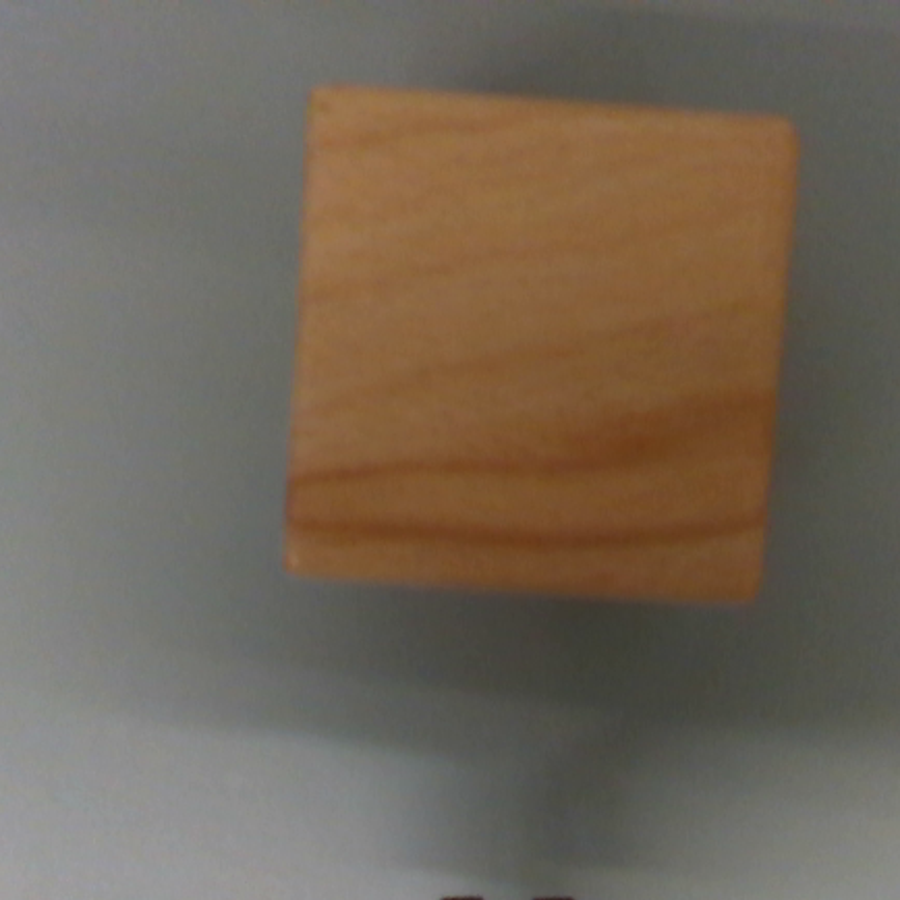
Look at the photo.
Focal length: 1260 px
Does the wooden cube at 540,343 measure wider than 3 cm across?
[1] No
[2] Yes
[2]

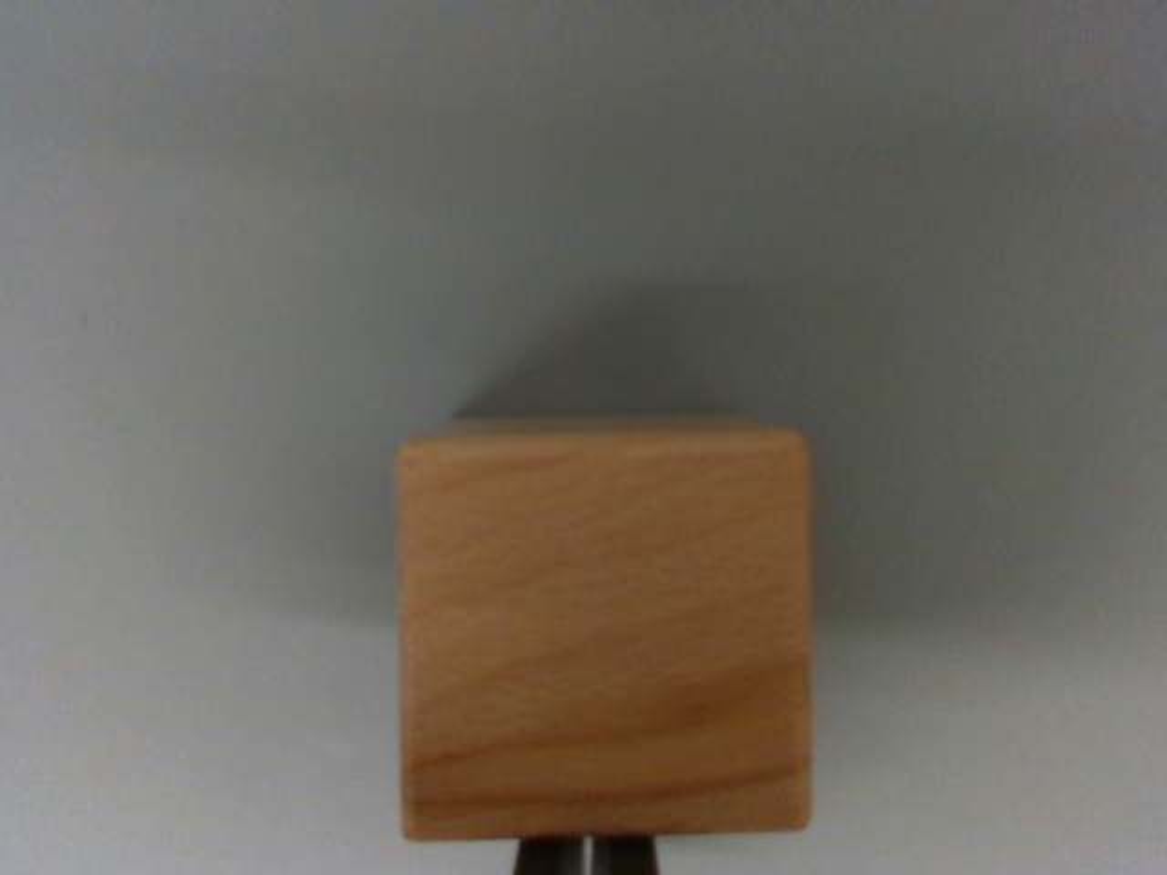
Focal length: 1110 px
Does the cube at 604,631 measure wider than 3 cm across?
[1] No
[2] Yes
[2]

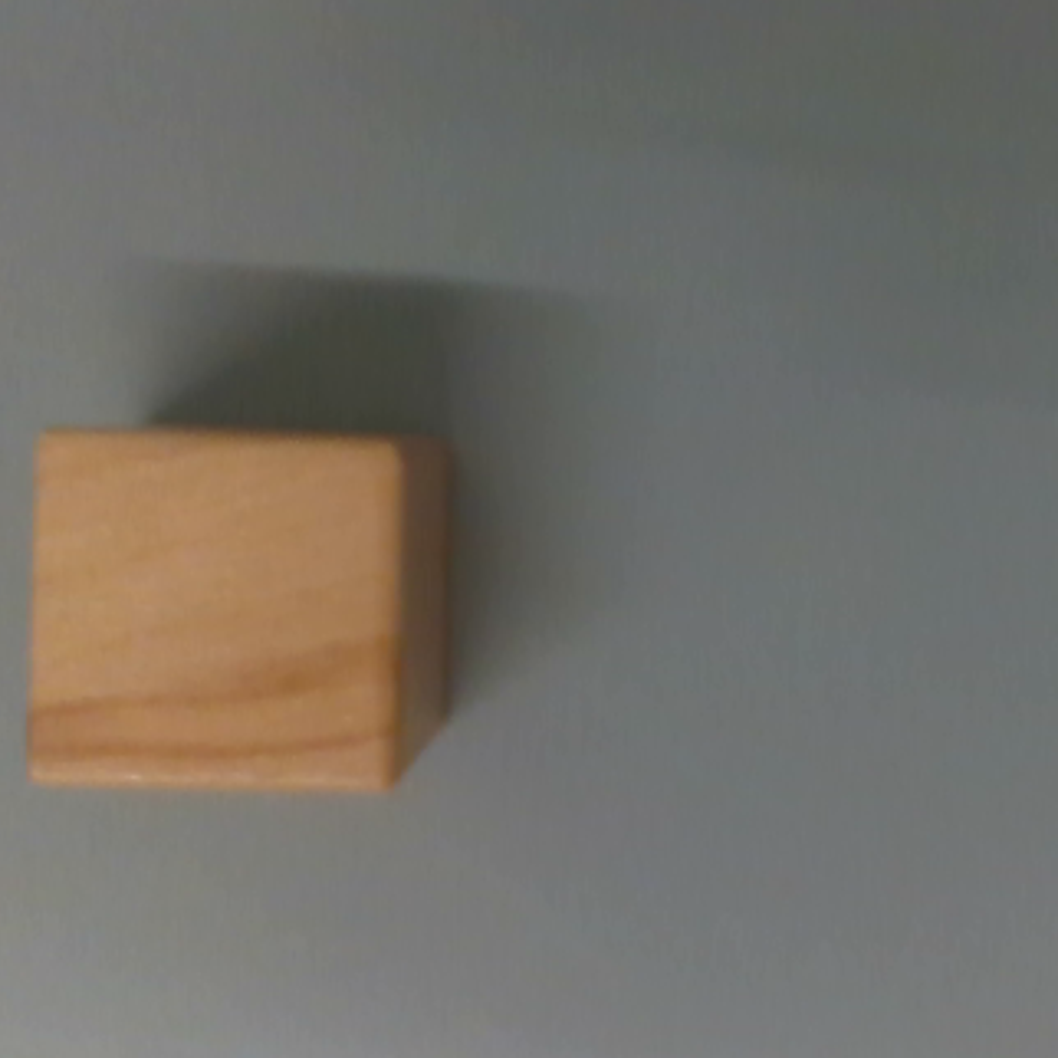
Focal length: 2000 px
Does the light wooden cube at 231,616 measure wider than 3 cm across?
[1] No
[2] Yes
[2]

